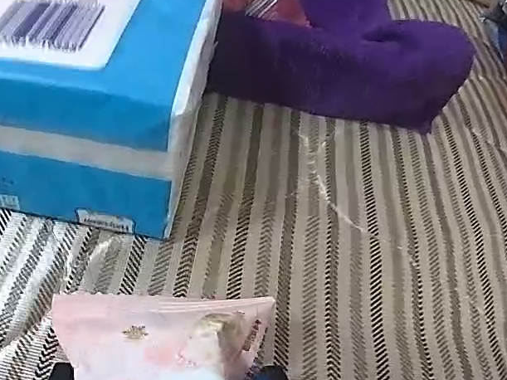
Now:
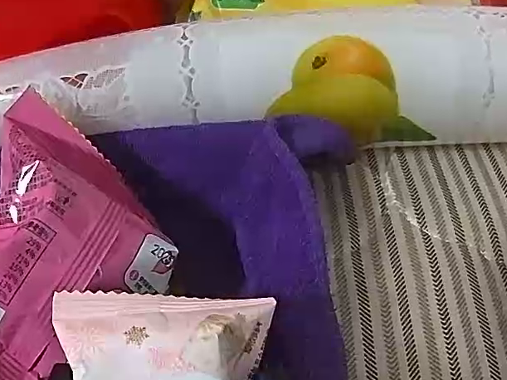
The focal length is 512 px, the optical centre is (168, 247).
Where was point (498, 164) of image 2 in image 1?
[463, 3]
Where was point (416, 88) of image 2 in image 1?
out of view
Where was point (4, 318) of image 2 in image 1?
out of view
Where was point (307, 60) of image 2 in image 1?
out of view
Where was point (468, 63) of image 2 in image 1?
out of view
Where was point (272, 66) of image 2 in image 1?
out of view
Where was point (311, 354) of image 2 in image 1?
out of view
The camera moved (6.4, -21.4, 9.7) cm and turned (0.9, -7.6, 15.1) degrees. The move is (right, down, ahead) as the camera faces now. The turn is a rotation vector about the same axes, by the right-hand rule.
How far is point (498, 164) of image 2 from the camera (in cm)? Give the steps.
Same point in image 1: (463, 3)
Lens distortion: too large to triangulate
Depth by eye ≈ 20.5 cm
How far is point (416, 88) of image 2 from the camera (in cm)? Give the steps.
Same point in image 1: out of view, so can't triangulate
Depth by eye ≈ 17.6 cm
